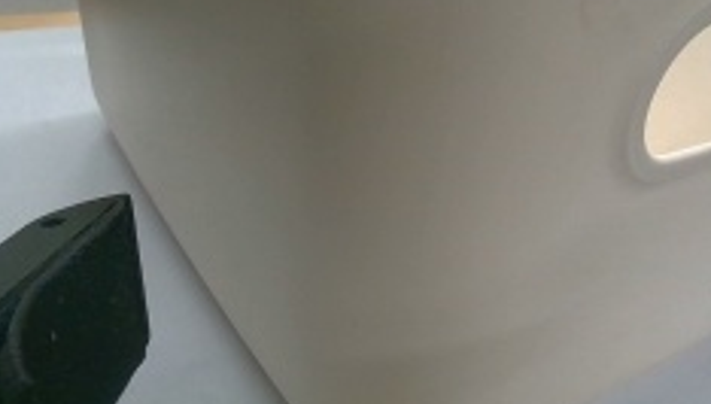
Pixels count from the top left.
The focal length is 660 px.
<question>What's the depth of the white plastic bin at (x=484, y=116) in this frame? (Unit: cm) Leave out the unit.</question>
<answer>10</answer>
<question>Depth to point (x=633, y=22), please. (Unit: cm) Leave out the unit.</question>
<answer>11</answer>
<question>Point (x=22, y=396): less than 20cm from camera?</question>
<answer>yes</answer>
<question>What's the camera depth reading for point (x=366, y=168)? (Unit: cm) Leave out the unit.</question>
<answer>11</answer>
